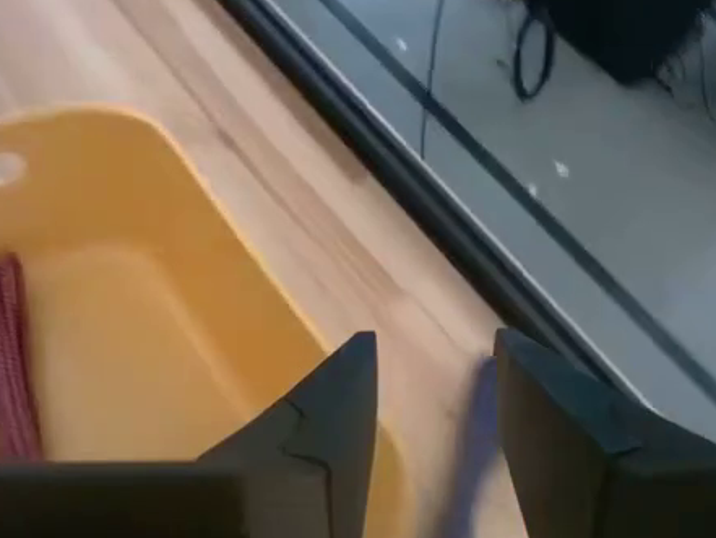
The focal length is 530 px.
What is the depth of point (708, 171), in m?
2.014
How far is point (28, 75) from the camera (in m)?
0.306
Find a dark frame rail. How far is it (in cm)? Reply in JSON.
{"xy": [409, 177], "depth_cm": 32.7}
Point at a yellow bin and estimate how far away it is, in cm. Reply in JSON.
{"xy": [117, 291], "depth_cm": 24.6}
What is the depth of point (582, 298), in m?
1.510
